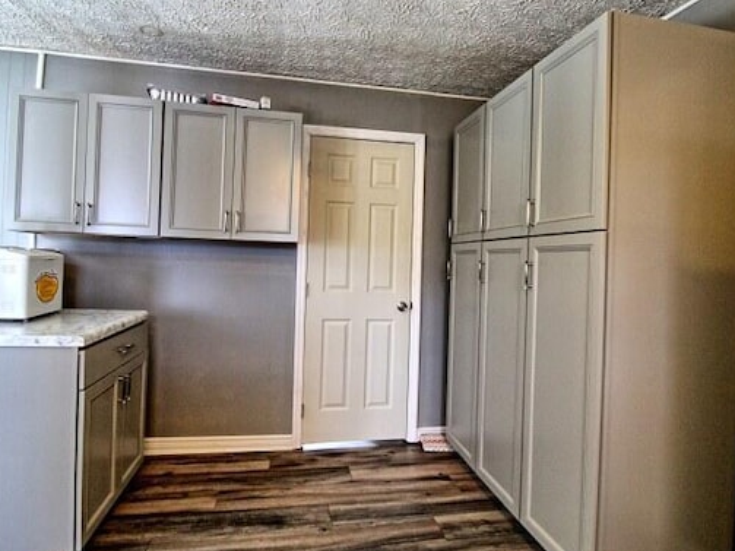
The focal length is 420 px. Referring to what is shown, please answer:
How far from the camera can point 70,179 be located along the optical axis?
2.22 metres

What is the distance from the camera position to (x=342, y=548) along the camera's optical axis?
1.82 meters

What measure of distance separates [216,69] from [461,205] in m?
1.77

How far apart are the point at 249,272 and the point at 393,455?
1513mm

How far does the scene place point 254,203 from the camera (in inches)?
94.6

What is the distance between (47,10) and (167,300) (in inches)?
63.2

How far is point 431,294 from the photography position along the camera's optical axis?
2948 mm

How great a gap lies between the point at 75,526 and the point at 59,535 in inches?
2.2

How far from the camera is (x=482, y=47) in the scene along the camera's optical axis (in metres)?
2.32

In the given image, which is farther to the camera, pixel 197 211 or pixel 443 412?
pixel 443 412

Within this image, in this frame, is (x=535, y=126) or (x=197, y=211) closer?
(x=535, y=126)

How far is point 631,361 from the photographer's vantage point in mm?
1474

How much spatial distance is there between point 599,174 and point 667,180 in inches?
9.8

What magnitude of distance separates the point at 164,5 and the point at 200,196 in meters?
0.92

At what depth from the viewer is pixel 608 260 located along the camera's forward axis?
1.45m

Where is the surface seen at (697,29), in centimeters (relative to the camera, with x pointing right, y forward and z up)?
(118, 152, 88)

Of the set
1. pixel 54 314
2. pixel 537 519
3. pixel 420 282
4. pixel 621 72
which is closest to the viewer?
pixel 621 72

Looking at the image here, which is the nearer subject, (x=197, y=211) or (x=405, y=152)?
(x=197, y=211)

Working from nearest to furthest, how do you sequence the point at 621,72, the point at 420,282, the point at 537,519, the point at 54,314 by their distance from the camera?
the point at 621,72
the point at 537,519
the point at 54,314
the point at 420,282

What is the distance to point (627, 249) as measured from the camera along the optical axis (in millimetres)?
1456

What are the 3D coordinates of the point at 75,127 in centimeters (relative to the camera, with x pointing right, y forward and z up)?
(-155, 222, 78)

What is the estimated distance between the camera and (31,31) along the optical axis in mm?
2267

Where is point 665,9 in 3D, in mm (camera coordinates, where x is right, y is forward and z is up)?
(1392, 1973, 1242)
